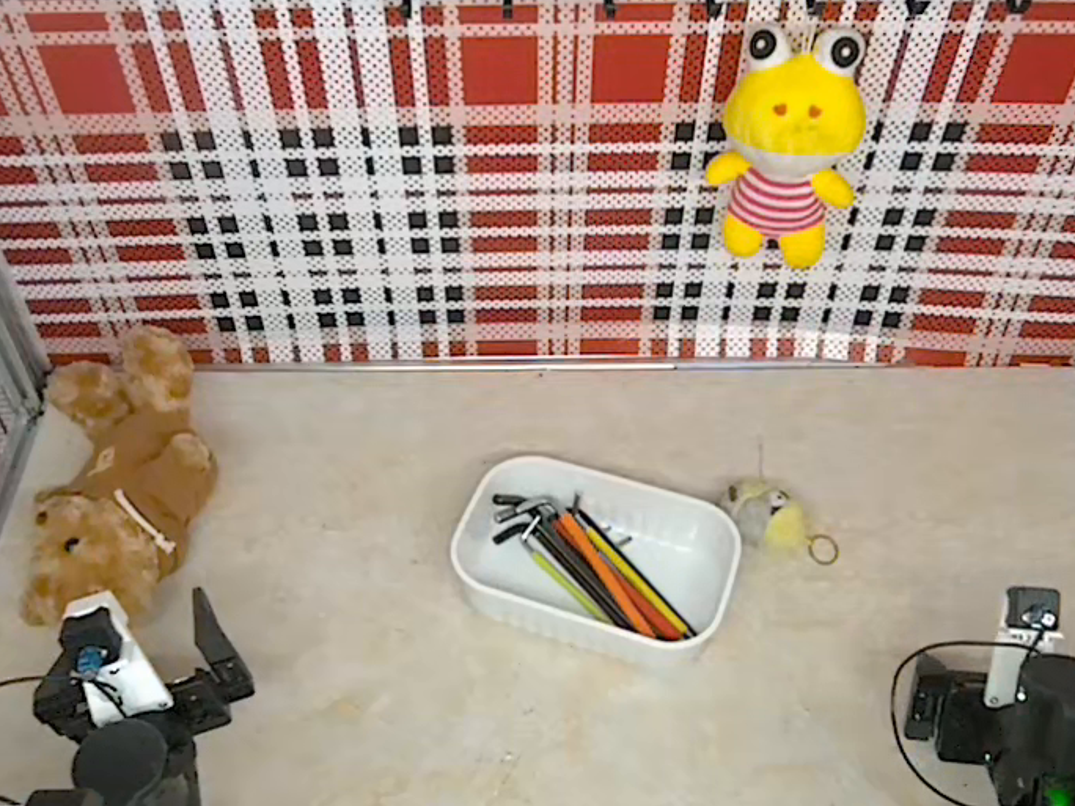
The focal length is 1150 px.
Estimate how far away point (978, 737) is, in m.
0.85
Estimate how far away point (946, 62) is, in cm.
101.1
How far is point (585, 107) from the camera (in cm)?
104.9
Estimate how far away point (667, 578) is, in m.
1.07
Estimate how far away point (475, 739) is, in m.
0.97
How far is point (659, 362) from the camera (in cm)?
130.2
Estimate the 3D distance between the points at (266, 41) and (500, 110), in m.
0.21
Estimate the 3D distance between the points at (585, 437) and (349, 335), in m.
0.30
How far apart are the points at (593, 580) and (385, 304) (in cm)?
40.8
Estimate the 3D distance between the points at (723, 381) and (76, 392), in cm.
67.3
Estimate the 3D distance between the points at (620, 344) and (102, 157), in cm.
56.0
